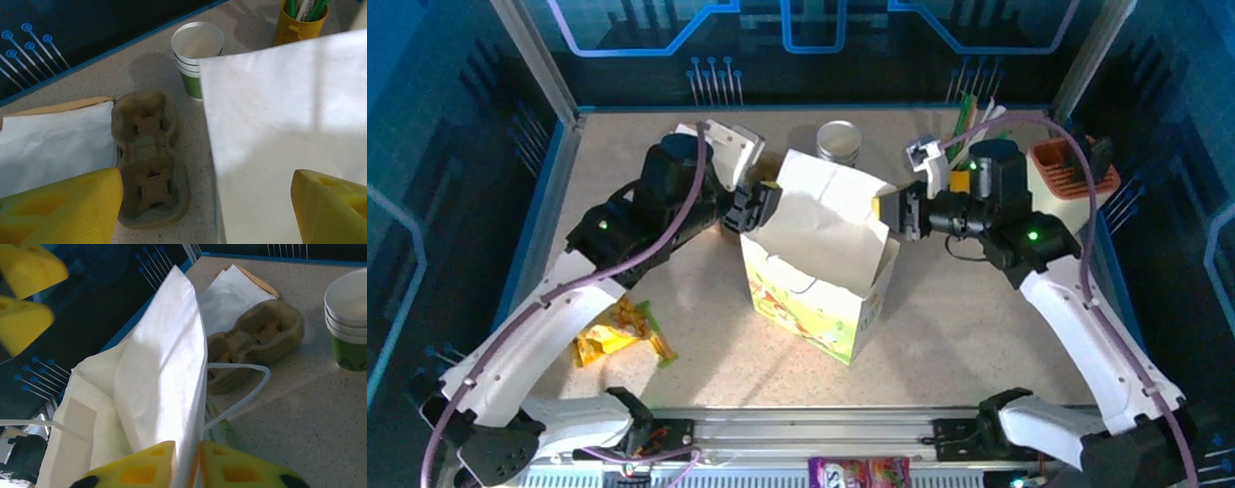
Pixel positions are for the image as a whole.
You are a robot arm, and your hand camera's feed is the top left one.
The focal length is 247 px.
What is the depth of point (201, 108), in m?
0.50
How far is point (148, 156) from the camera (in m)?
0.37
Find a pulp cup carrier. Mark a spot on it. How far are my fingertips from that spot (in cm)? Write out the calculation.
Where the fingertips would meet: pixel (205, 182), depth ~ 9.3 cm
Pulp cup carrier: pixel (148, 162), depth ~ 36.9 cm
Ahead = object depth - fingertip depth = 36.9 - 9.3 = 27.6 cm
Right of the fingertips ~ -8.2 cm
Down from the fingertips ~ 7.1 cm
Distance = sqrt(ahead**2 + right**2 + down**2) = sqrt(27.6**2 + (-8.2)**2 + 7.1**2) = 29.7 cm
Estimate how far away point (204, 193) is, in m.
0.41
